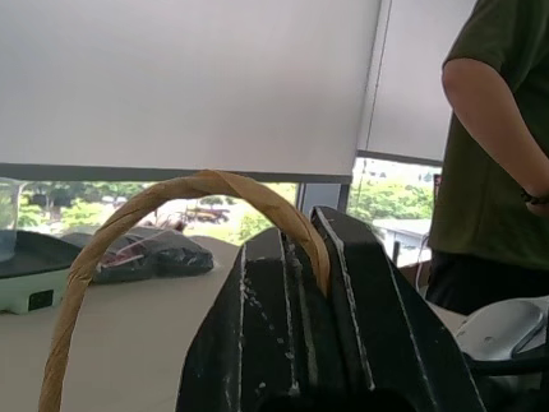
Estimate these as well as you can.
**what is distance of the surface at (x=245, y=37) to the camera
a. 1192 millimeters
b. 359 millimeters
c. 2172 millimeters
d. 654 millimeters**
a.

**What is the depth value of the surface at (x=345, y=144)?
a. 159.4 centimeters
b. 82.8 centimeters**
a.

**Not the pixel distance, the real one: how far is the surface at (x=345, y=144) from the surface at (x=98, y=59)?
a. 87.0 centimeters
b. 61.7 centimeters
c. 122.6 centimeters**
a.

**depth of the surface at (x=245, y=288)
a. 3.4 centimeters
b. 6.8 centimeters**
b.

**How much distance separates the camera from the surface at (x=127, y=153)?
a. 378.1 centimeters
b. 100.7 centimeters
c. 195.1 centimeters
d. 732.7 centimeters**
b.

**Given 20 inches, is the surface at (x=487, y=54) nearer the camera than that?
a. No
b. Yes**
a.

